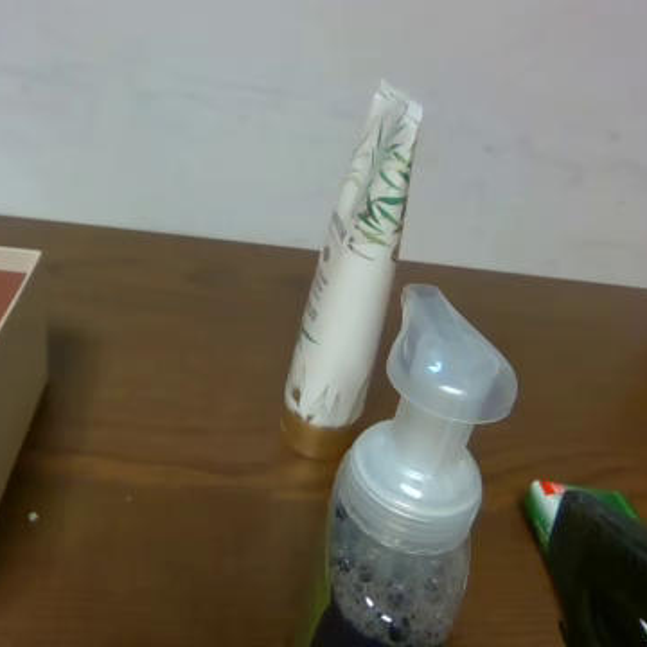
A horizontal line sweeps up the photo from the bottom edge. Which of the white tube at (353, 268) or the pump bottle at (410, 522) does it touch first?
The pump bottle
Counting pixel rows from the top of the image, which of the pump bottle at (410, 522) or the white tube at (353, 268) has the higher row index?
The pump bottle
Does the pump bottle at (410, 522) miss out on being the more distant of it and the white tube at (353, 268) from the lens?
Yes
